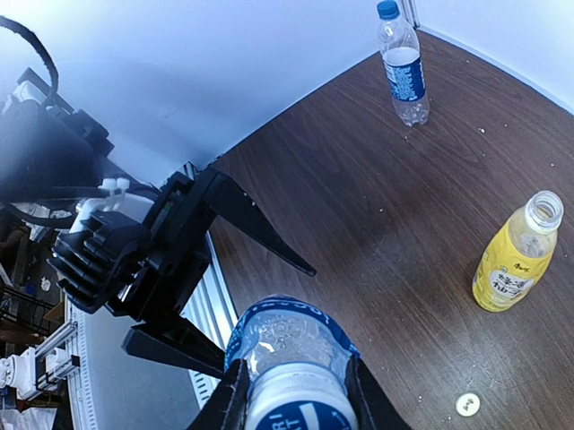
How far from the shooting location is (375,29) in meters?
0.680

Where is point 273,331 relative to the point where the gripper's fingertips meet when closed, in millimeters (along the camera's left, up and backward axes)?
(8, 13, -10)

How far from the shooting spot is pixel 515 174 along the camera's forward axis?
0.385 meters

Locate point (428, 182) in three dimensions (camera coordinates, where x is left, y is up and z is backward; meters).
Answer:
(-0.217, 0.049, -0.449)

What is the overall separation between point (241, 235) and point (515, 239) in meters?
0.450

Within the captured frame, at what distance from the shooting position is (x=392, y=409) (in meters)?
0.061

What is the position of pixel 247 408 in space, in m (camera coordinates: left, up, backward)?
(0.012, -0.055, -0.073)

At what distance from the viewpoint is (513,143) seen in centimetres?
40.8

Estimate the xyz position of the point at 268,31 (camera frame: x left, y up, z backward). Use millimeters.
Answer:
(50, 401, -591)

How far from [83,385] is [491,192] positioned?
37.14 inches

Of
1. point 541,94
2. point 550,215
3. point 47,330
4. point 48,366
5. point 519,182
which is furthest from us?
point 47,330

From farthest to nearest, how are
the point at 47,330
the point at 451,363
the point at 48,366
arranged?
the point at 47,330
the point at 48,366
the point at 451,363

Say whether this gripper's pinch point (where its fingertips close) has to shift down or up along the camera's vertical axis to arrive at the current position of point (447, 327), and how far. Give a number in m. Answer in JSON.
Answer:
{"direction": "down", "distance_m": 0.092}

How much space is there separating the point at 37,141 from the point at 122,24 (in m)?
0.502

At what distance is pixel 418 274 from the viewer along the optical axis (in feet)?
1.276

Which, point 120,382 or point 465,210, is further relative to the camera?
point 120,382

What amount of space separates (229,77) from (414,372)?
0.660 meters

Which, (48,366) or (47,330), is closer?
(48,366)

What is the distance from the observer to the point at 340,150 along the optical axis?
21.94 inches

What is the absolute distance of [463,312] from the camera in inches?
13.26

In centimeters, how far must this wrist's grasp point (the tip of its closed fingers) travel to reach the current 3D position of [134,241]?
8.0

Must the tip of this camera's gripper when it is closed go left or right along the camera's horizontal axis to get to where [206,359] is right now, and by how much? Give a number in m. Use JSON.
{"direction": "left", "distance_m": 0.054}

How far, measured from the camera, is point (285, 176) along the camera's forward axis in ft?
1.913

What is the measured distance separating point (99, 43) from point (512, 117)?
792 millimetres

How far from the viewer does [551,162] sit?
0.361 m

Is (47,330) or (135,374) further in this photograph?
(47,330)

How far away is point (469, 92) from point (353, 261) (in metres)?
0.404
